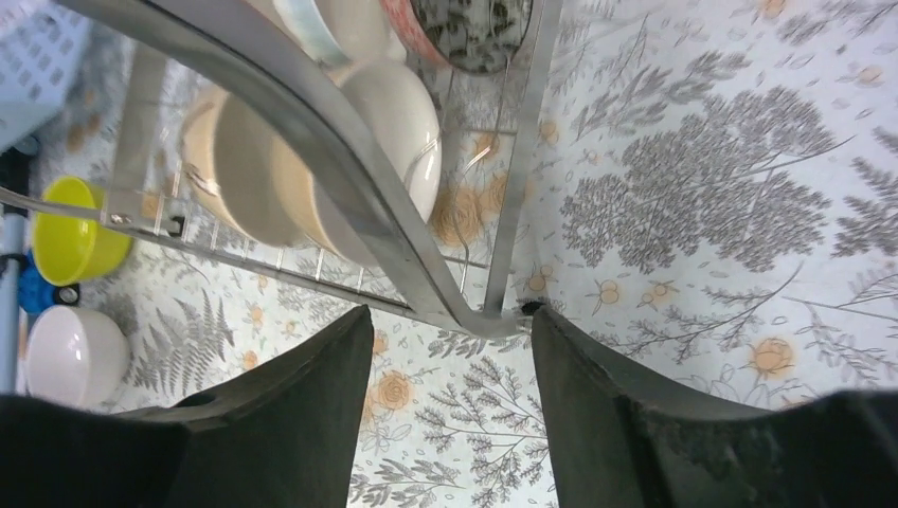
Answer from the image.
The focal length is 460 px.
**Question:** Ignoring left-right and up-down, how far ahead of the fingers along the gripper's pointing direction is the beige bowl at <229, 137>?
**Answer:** 12cm

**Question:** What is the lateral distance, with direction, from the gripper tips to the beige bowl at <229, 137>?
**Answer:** left 12cm

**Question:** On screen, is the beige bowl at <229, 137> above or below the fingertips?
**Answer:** above

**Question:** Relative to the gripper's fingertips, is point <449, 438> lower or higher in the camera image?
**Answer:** lower

